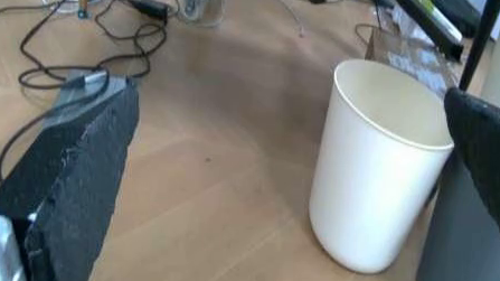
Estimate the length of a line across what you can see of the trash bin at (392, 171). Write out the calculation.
True span ≈ 19.4 cm
Edges: (319, 157), (434, 180)
Span in pixels = √((434 - 319)² + (180 - 157)²) = 117 px
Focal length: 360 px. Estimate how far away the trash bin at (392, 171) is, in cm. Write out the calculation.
Depth = focal length · true span / span in pixels = 360 · 19.4 / 117 = 59.7 cm
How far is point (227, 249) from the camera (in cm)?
66.0
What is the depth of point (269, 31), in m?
1.43
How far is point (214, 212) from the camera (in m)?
0.72
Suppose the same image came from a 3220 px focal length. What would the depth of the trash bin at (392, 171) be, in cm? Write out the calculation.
Depth = focal length · true span / span in pixels = 3220 · 19.4 / 117 = 533.9 cm
